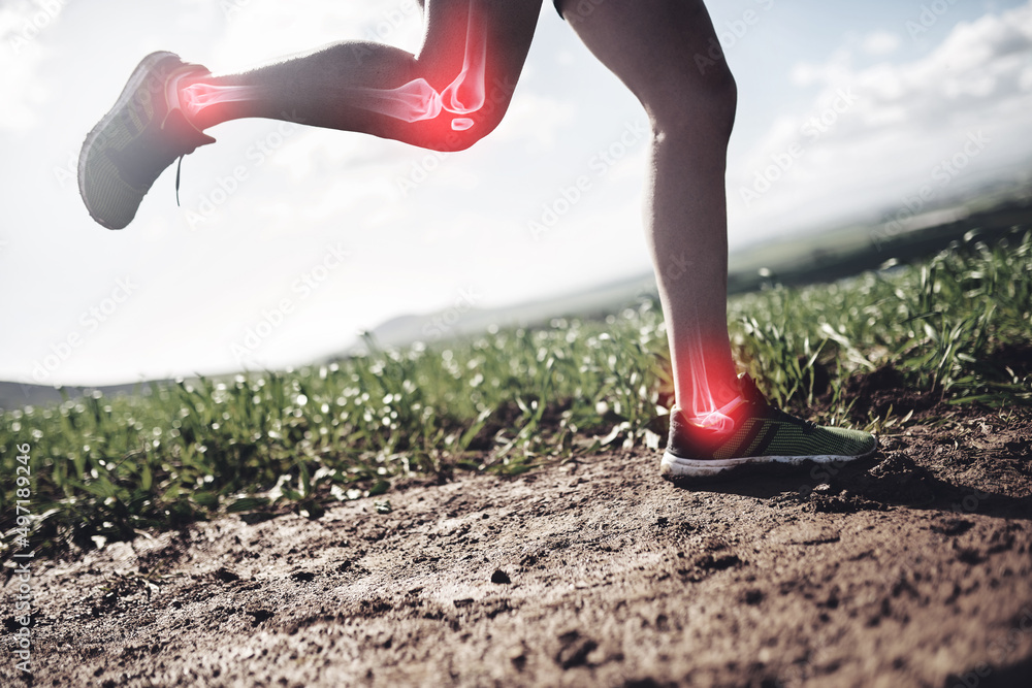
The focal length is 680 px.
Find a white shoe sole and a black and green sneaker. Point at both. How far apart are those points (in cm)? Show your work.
White shoe sole: pixel (726, 465), depth ≈ 88.6 cm
Black and green sneaker: pixel (756, 439), depth ≈ 88.5 cm
Gap across the image ≈ 5.3 cm
Depth gap = 88.6 - 88.5 = 0.1 cm
Total distance = √(gap across the image² + depth gap²) = √(5.3² + 0.1²) = 5.3 cm
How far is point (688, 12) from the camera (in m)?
0.842
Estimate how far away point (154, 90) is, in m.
0.913
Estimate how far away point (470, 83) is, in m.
0.826
